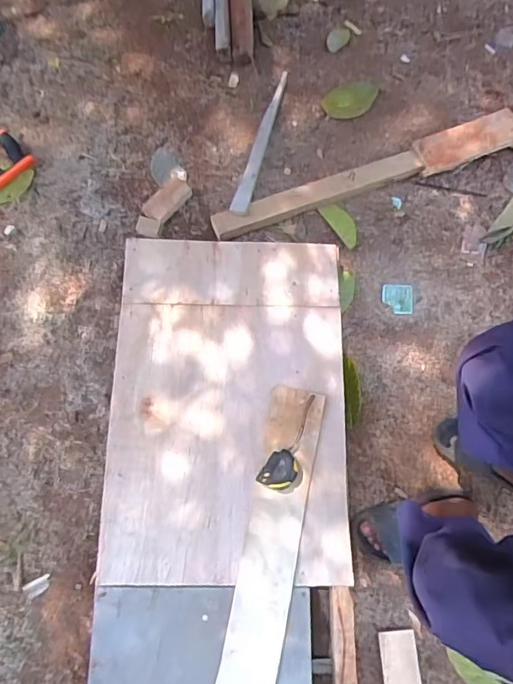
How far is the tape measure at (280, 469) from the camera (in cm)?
95.2
